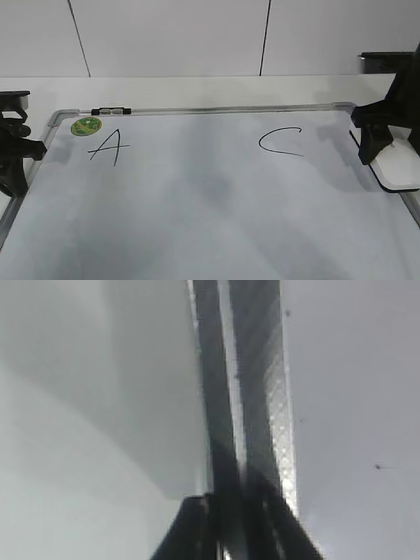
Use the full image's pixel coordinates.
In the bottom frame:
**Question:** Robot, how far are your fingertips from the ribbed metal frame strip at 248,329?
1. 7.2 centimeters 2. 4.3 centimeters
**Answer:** 2. 4.3 centimeters

